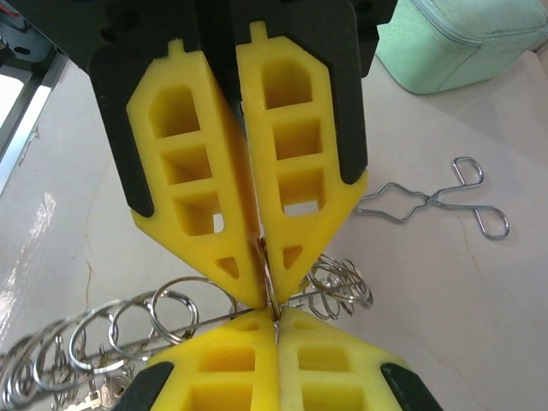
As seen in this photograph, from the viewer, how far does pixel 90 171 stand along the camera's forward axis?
25.2cm

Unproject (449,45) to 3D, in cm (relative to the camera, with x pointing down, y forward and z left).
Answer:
(-17.9, 37.4, -19.9)

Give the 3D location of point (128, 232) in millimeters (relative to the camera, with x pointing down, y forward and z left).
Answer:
(19, 242, 104)

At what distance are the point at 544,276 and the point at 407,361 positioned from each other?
22.3cm

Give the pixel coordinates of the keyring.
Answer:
(129,329)

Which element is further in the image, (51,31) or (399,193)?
(399,193)

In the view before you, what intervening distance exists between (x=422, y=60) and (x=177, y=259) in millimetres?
360

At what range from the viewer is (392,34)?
41.1 cm

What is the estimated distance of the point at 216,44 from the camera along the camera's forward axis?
9.2 centimetres

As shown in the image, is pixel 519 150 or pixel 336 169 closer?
pixel 336 169

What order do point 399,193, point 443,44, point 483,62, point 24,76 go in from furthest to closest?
1. point 483,62
2. point 443,44
3. point 399,193
4. point 24,76

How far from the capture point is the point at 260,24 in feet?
0.239

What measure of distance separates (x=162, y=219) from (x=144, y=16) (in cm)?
4.7

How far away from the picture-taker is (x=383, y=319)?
0.281 meters

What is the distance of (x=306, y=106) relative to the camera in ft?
0.244

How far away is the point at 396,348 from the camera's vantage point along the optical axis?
27.4 cm

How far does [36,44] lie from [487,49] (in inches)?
18.65

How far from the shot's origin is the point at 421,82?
16.51 inches
